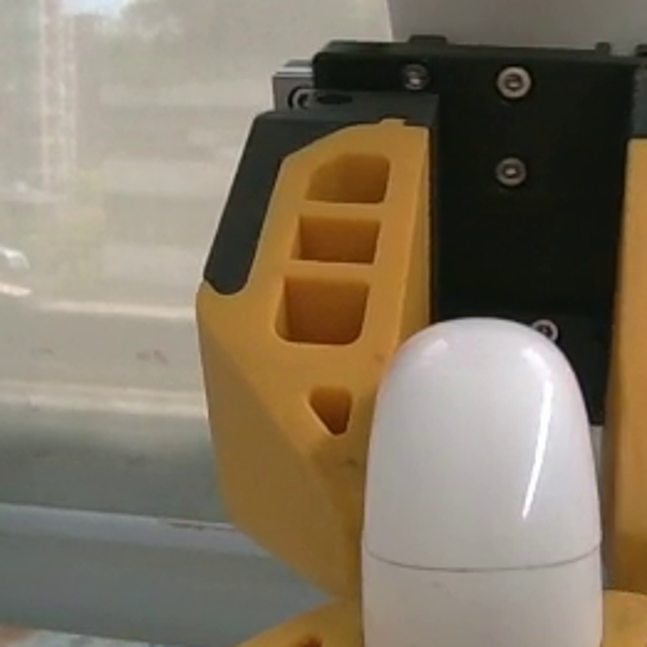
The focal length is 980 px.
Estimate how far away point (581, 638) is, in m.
0.079
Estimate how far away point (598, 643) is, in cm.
8.1
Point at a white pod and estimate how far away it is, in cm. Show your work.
Location: (477, 591)
Edges: (363, 583), (601, 583)
Size in the image = 601 - 363 = 238 px
True size ≈ 1.9 cm
Distance = focal length · true size / size in the image = 980 · 1.9 / 238 = 7.8 cm
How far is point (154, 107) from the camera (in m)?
0.840
